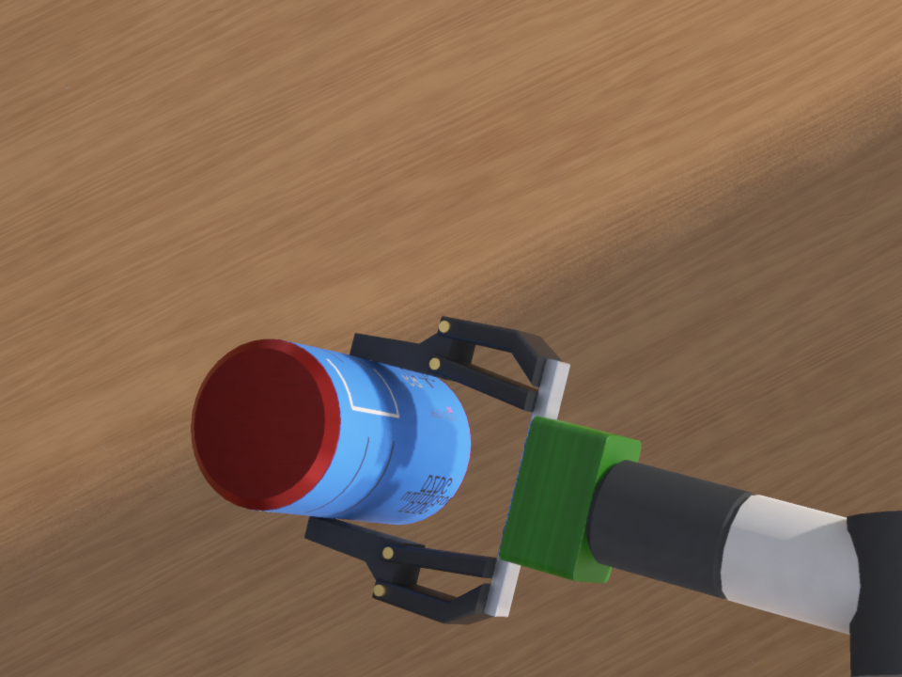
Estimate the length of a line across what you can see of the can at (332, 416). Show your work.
Physical size ~ 6.4 cm
Edge pixels: (322, 516), (339, 352)
Apparent size = sqrt((339 - 322)**2 + (516 - 352)**2) = 165 px
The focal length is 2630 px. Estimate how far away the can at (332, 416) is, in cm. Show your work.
Distance from the camera = focal length * physical size / apparent size = 2630 * 6.4 / 165 = 102.0 cm
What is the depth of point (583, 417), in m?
2.084
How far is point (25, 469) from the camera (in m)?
2.073
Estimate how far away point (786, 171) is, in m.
2.117
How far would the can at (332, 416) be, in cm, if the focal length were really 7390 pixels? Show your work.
Distance from the camera = focal length * physical size / apparent size = 7390 * 6.4 / 165 = 286.6 cm
